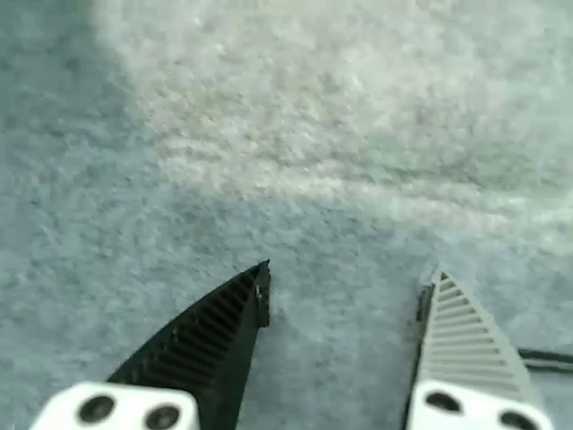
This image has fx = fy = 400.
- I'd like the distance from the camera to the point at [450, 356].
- That's 8.8 cm.
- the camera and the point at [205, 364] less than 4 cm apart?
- no
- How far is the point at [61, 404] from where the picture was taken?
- Maybe 7.1 cm.
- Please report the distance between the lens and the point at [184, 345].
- I'd say 9.4 cm.
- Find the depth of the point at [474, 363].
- Depth: 8.5 cm.
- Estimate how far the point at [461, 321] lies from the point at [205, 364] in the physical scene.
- Looks like 6.2 cm.
